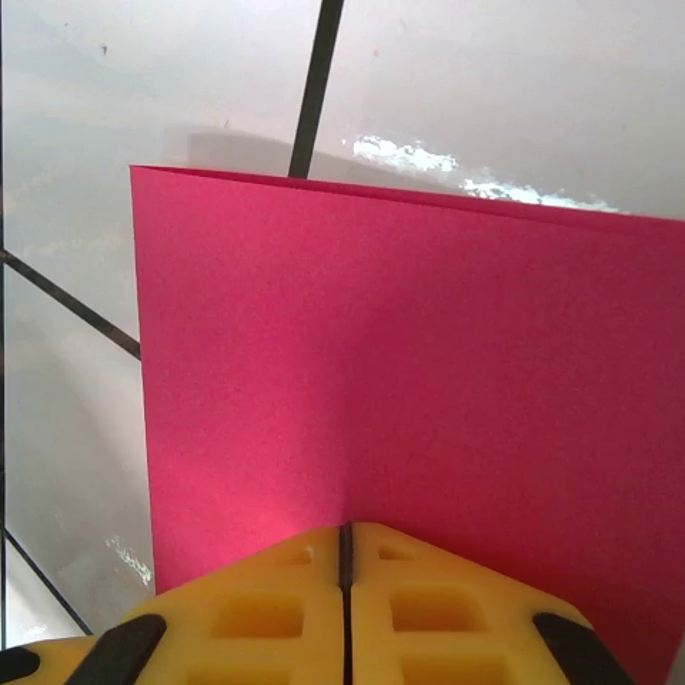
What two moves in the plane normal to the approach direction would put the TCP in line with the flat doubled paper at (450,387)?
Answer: Right by 1.3 cm, up by 3.4 cm
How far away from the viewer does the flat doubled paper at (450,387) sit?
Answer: 7.5 cm
